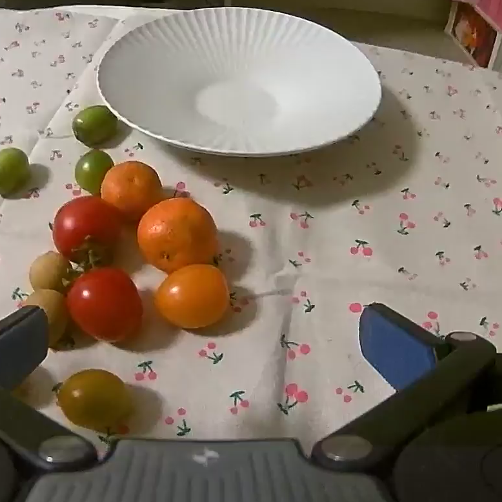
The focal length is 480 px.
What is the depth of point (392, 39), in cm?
122.4
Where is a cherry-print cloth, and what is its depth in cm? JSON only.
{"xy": [492, 206], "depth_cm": 30.7}
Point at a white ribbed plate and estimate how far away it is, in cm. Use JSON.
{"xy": [224, 80], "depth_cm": 39.4}
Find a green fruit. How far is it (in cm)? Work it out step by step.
Location: (91, 168)
Edges: (82, 188), (101, 151)
Span in the image = √((101 - 82)² + (188 - 151)²) = 42 px
True span ≈ 2.7 cm
Depth = focal length × true span / span in the image = 480 × 2.7 / 42 = 30.9 cm
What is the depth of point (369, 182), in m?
0.324
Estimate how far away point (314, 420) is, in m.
0.207
